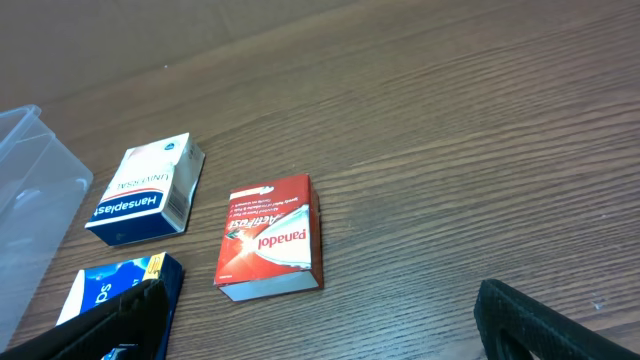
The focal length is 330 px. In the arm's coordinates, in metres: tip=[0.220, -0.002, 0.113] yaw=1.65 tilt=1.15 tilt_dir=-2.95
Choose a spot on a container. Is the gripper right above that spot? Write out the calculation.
Container: pixel (45, 176)
Going straight down, the gripper lands: below the picture
Error right in the picture ~ -0.308 m
Error up in the picture ~ 0.177 m
Picture right, in the arm's axes = (cos(yaw), sin(yaw)) = (cos(1.65), sin(1.65)) = (-0.079, 0.997)
Picture up, in the arm's axes = (-sin(yaw), cos(yaw)) = (-0.997, -0.079)
Move = error right * picture right + error up * picture up = -0.308 * (-0.079, 0.997) + 0.177 * (-0.997, -0.079) = (-0.152, -0.321) m
Goal = tip + move = (0.220, -0.002) + (-0.152, -0.321) = (0.068, -0.323) m
Distance to move = sqrt((-0.152)**2 + (-0.321)**2) = 0.355 m
Lined up (within 0.02 m)? 0.355 >= 0.02, so no
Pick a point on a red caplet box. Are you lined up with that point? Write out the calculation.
Red caplet box: pixel (270, 260)
Going straight down, the gripper lands: below the picture
Error right in the picture ~ -0.057 m
Error up in the picture ~ 0.065 m
Picture right, in the arm's axes = (cos(yaw), sin(yaw)) = (cos(1.65), sin(1.65)) = (-0.079, 0.997)
Picture up, in the arm's axes = (-sin(yaw), cos(yaw)) = (-0.997, -0.079)
Move = error right * picture right + error up * picture up = -0.057 * (-0.079, 0.997) + 0.065 * (-0.997, -0.079) = (-0.060, -0.062) m
Goal = tip + move = (0.220, -0.002) + (-0.060, -0.062) = (0.160, -0.064) m
Distance to move = sqrt((-0.060)**2 + (-0.062)**2) = 0.086 m
Lined up (within 0.02 m)? 0.086 >= 0.02, so no
